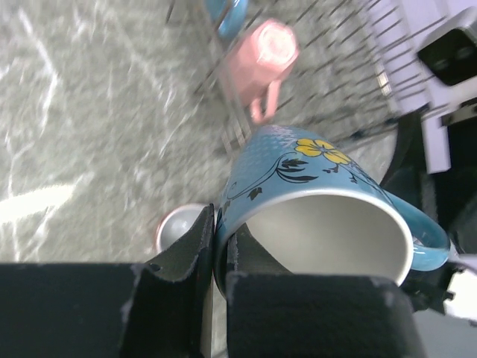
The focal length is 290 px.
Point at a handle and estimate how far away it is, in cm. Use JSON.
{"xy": [431, 255], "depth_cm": 13.7}
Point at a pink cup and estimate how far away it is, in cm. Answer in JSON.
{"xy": [261, 61], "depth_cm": 34.5}
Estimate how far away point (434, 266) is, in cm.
14.0
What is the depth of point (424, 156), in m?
0.23
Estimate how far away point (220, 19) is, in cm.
42.5
